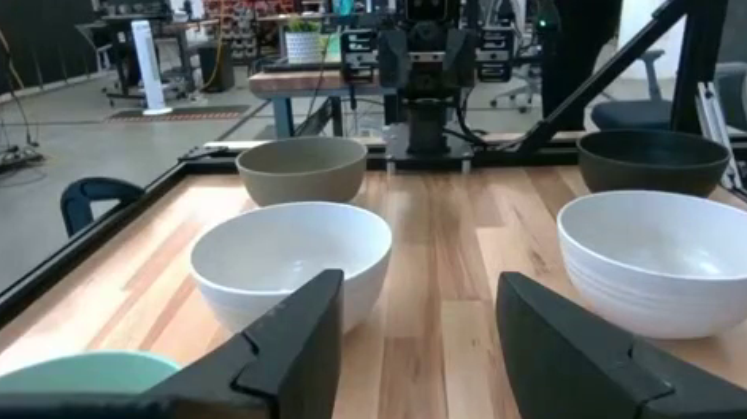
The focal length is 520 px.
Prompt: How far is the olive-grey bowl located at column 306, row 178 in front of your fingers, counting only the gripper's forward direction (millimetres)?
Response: 423 mm.

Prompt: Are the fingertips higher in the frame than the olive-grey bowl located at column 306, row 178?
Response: No.

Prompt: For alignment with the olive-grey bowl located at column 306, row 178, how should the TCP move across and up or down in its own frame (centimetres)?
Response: Left by 9 cm / down by 10 cm.

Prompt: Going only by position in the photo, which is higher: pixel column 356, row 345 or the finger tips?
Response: The finger tips.

